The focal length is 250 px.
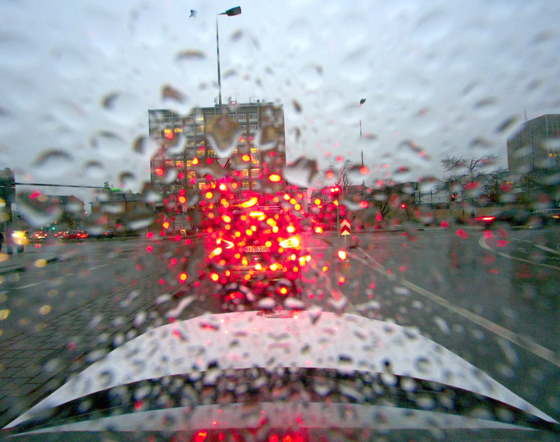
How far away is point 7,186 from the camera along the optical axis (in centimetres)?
1740

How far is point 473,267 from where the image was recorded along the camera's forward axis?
729 cm

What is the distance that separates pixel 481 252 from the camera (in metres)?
9.69

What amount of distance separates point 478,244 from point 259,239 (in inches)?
463

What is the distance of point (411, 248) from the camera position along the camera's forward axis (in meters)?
11.3

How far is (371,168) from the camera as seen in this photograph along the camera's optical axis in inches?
475

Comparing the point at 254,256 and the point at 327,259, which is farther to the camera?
the point at 327,259

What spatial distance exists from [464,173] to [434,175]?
4.65 meters

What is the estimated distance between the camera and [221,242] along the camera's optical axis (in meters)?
5.02

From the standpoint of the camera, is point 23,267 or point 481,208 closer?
point 23,267

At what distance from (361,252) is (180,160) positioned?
9.93m

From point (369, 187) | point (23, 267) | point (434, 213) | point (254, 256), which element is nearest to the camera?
point (254, 256)

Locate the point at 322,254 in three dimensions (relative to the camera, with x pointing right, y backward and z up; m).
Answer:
(2.13, -12.60, -1.68)

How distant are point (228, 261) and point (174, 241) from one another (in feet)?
85.3

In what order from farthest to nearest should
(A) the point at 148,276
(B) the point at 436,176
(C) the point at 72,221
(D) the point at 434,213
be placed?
(C) the point at 72,221, (D) the point at 434,213, (B) the point at 436,176, (A) the point at 148,276

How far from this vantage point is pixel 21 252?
16.9 meters

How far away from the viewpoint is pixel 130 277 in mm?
6751

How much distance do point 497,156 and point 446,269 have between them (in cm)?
5012

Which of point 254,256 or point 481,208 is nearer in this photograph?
point 254,256

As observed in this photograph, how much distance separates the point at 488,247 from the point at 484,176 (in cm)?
4544

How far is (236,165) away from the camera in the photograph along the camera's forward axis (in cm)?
1273

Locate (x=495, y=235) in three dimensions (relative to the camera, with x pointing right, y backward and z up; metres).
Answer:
(11.84, -14.06, -0.77)

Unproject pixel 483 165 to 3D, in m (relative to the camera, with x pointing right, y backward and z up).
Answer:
(36.54, -45.58, 9.95)
